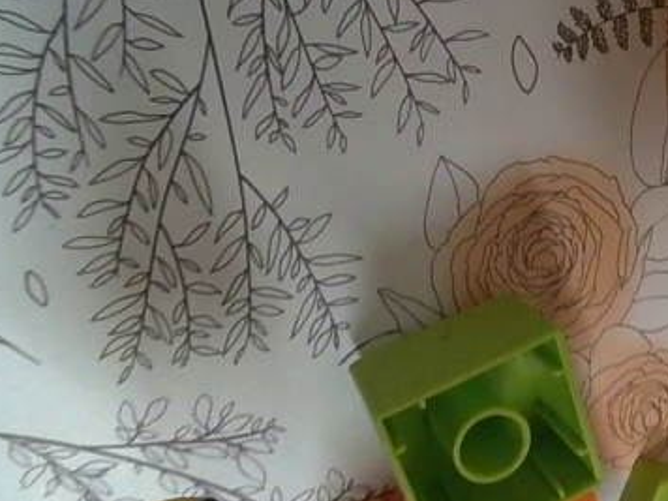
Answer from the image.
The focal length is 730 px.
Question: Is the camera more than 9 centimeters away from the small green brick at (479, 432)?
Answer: yes

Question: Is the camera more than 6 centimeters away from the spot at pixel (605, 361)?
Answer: yes

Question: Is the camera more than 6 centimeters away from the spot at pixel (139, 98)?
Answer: yes

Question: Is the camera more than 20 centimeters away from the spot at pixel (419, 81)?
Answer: no

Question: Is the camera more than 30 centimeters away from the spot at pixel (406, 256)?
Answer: no

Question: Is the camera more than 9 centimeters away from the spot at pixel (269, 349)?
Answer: yes

